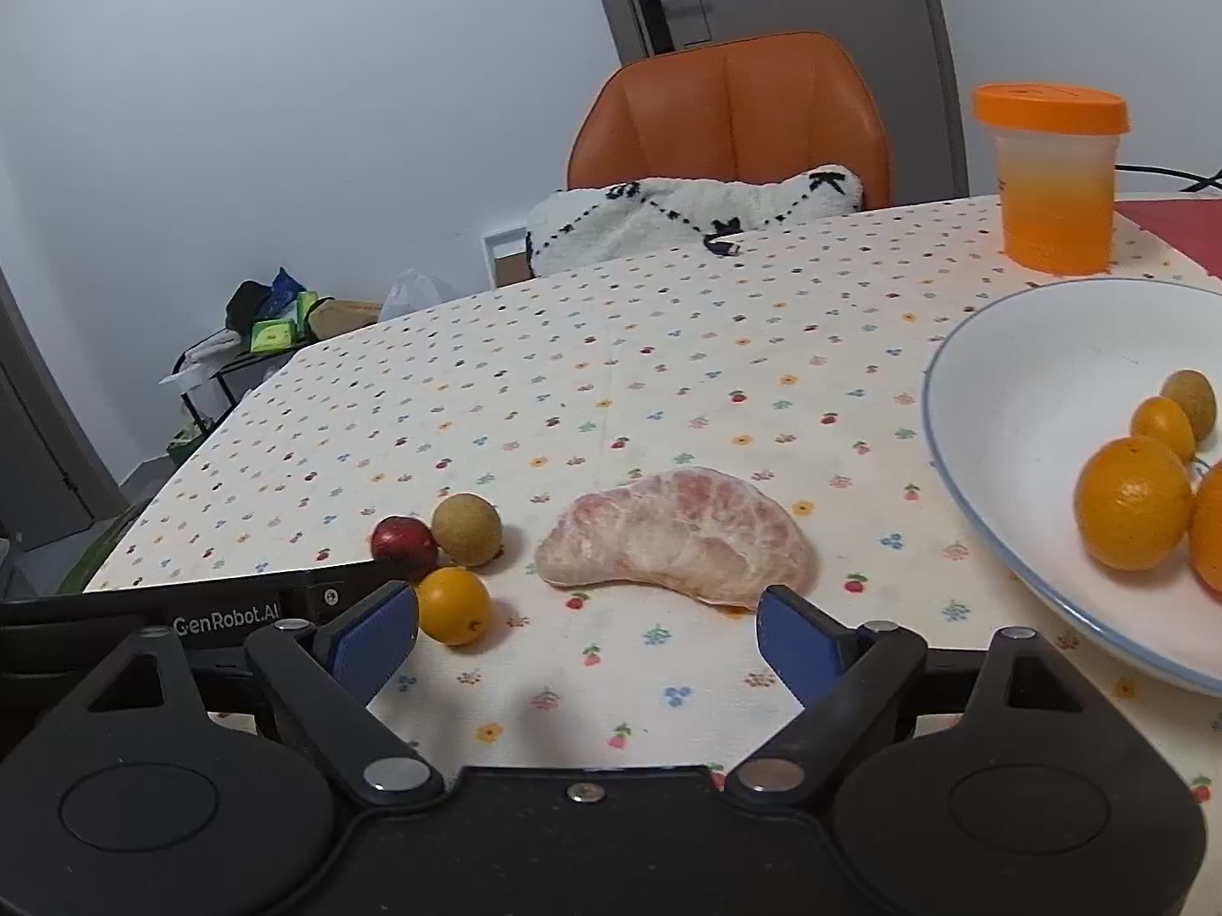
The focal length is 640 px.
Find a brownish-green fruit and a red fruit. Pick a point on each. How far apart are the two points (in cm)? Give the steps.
Brownish-green fruit: pixel (464, 523), depth: about 21.7 cm
Red fruit: pixel (403, 539), depth: about 21.3 cm
Offset in the image plane: about 2.2 cm
Depth offset = 21.7 - 21.3 = 0.4 cm
Distance = sqrt(offset in the image plane^2 + depth offset^2) = sqrt(2.2^2 + 0.4^2) = 2.2 cm
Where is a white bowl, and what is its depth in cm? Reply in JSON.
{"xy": [1038, 377], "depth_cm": 19.4}
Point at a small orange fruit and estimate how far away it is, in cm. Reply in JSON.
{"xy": [1133, 496], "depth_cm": 11.8}
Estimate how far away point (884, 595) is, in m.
0.17
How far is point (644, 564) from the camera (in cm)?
19.3
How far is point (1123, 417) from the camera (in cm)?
17.4
